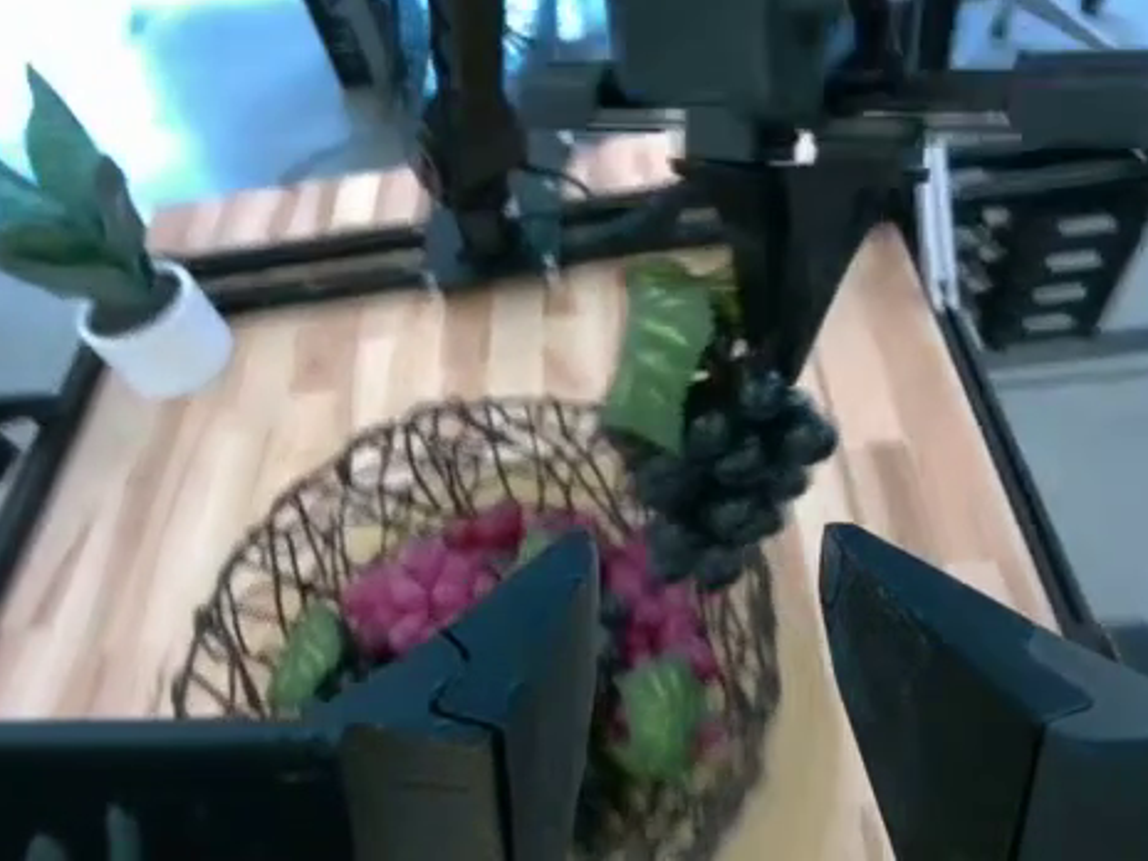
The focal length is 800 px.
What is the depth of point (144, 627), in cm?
55.7
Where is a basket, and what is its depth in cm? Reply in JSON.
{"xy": [473, 454], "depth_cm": 52.1}
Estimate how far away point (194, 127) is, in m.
2.571
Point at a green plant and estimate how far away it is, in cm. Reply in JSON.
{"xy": [63, 238], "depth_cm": 55.5}
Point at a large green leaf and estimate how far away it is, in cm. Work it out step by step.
Pixel: (63, 152)
Edges: (30, 160), (85, 132)
Apparent span = sqrt((85 - 30)^2 + (160 - 132)^2) = 62 px
Real span ≈ 4.3 cm
Depth = focal length * real span / apparent span = 800 * 4.3 / 62 = 55.5 cm
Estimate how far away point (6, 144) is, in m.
2.658
